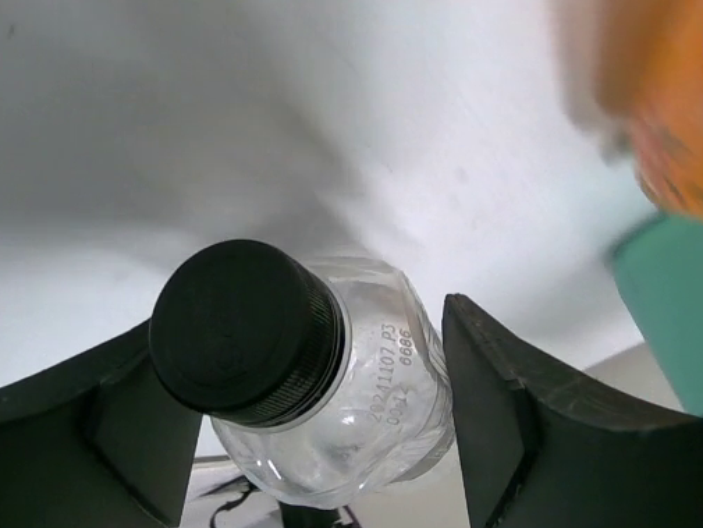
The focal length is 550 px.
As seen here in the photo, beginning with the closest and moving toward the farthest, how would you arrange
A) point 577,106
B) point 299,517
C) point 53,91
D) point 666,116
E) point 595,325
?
point 53,91 < point 666,116 < point 577,106 < point 595,325 < point 299,517

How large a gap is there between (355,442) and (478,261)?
159 millimetres

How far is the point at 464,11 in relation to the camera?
0.127 metres

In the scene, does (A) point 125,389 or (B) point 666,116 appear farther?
(B) point 666,116

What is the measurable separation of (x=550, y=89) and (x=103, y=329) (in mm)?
177

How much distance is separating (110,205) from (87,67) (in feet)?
0.152

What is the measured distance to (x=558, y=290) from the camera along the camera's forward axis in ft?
1.176

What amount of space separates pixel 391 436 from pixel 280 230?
8.3 cm

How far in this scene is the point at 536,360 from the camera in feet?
0.321

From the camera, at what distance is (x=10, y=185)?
128 millimetres

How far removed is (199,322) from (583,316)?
414 millimetres

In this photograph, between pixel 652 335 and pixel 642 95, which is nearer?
pixel 642 95

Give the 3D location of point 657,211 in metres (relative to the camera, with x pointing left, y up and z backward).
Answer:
(-0.162, 0.028, -0.287)

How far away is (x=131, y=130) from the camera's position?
12.5 centimetres

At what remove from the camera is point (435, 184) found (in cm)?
19.2

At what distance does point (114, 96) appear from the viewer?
0.116 m

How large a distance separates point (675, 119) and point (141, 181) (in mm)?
135

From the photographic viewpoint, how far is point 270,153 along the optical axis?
0.149 m

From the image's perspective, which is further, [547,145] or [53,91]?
[547,145]

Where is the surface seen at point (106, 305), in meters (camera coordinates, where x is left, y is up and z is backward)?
(0.085, -0.015, -0.190)

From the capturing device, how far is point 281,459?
0.125 meters

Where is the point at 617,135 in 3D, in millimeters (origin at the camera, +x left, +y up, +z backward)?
(-100, 48, -203)

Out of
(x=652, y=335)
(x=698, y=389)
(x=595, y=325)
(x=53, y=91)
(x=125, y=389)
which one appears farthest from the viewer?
(x=595, y=325)
